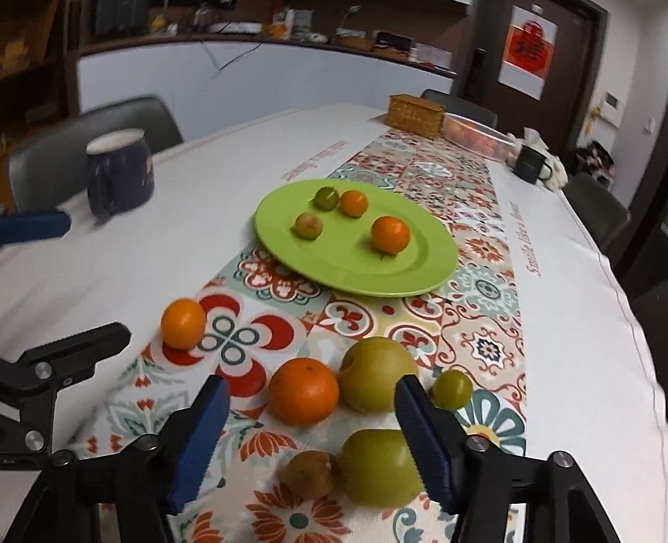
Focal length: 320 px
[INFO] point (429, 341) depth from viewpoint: 25.2 cm
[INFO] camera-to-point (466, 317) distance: 28.2 cm
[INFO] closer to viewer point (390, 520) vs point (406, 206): point (390, 520)
